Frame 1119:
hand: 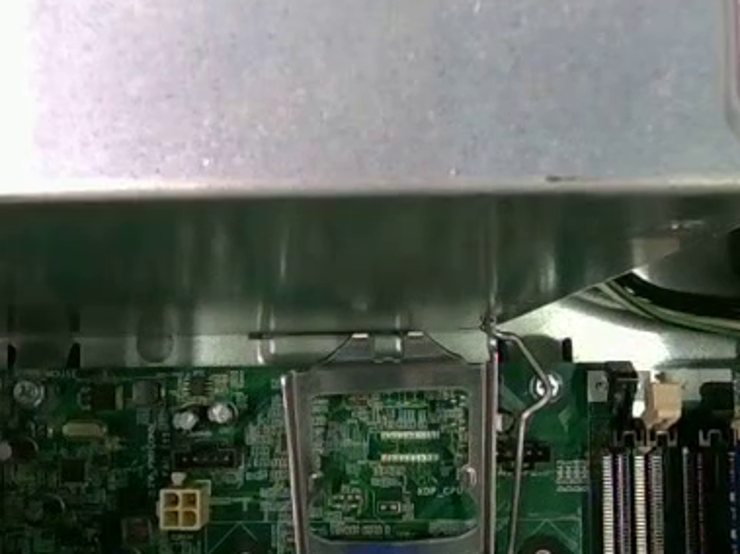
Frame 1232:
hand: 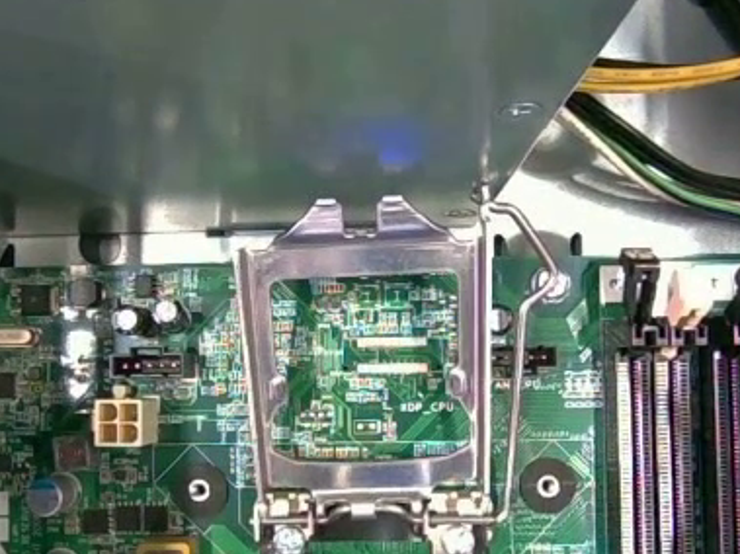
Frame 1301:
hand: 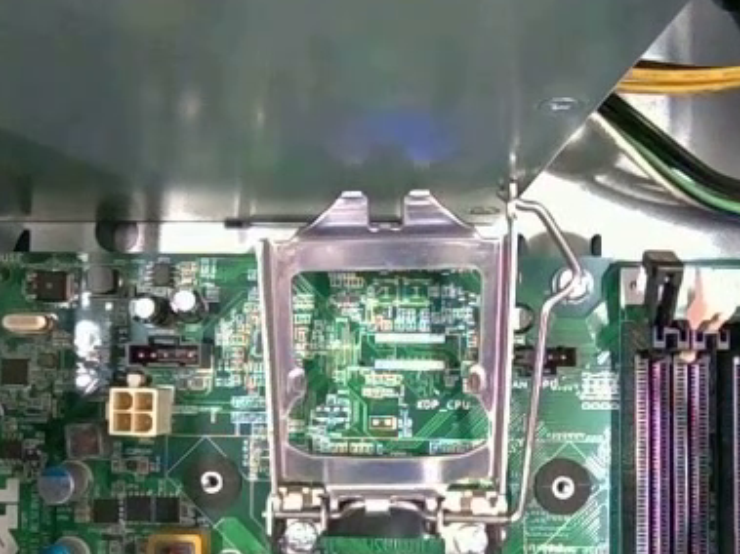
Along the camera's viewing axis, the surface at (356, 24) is 0.084 m out.
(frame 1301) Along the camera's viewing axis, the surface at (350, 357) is 0.168 m out.
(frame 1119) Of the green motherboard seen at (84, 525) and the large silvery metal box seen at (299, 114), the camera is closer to the large silvery metal box.
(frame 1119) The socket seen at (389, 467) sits 0.194 m from the camera.
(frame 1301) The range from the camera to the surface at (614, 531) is 0.164 m.
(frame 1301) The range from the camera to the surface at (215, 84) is 0.100 m.
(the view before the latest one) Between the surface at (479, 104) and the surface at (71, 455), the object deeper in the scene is the surface at (71, 455).
